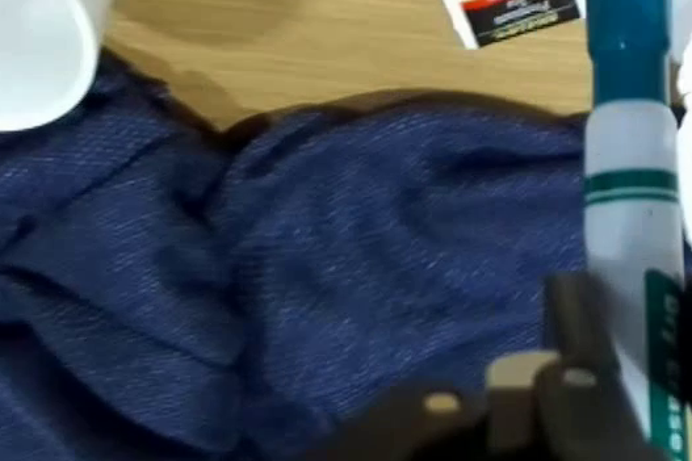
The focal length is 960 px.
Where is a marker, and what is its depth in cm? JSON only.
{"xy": [630, 197], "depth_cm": 17.2}
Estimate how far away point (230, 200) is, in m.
0.444
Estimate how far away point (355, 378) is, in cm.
46.2
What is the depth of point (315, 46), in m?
0.427
